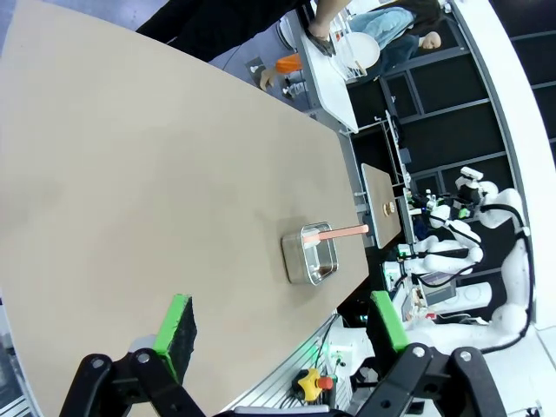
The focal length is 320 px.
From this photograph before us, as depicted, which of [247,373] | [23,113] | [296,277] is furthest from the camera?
[296,277]

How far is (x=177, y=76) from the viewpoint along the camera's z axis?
0.479m

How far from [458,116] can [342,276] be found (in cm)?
389.4

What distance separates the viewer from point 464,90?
3583 mm

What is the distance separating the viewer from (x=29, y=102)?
254 millimetres

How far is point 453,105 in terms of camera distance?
3721 mm

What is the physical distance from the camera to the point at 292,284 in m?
0.663

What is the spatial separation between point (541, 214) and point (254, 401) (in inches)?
162.56

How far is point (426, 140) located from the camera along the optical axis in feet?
13.179

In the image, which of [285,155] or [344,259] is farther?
[344,259]

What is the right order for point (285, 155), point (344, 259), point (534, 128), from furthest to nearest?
point (534, 128), point (344, 259), point (285, 155)

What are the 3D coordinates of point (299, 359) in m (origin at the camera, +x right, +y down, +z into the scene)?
(0.067, 0.451, 0.907)

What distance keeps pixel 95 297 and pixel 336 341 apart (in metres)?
0.957

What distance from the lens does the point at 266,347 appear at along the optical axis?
0.530 meters

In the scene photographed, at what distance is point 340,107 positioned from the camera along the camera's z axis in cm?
147.4

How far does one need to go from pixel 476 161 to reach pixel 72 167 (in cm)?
448.4

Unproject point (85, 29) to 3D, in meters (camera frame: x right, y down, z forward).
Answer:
(-0.265, -0.254, 0.324)

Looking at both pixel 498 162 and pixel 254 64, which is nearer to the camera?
pixel 254 64

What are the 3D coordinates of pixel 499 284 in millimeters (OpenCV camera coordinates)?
(3235, 1038, 3738)

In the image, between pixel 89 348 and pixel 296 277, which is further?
pixel 296 277

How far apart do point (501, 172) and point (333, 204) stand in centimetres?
378.5

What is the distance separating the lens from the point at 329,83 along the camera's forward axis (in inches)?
55.73

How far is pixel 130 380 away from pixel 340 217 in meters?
0.976
